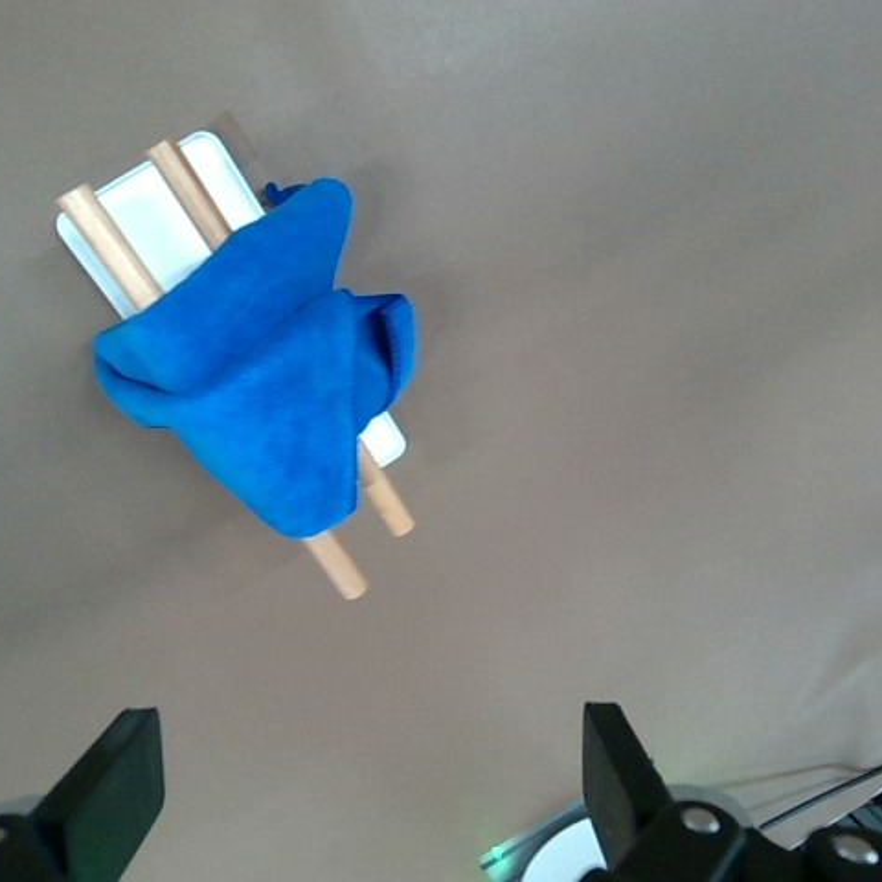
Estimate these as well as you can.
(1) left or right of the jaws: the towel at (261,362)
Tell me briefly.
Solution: The lateral correction needed for the towel at (261,362) is to the left.
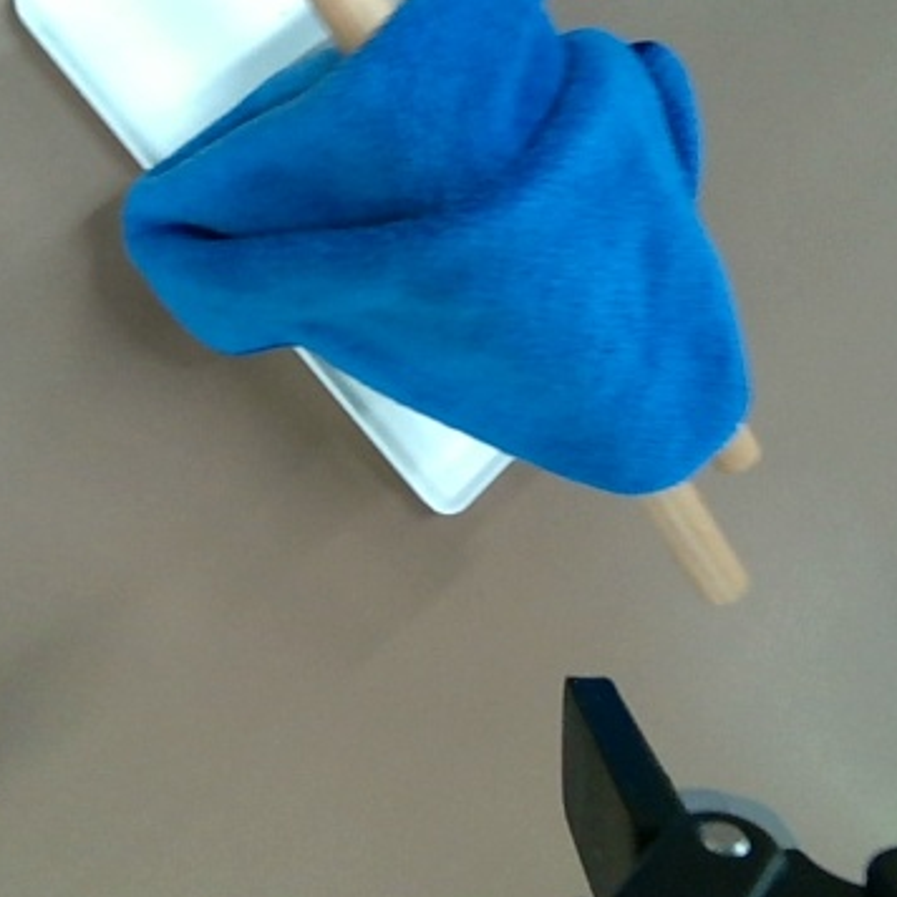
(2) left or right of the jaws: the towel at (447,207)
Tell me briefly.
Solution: The lateral correction needed for the towel at (447,207) is to the right.
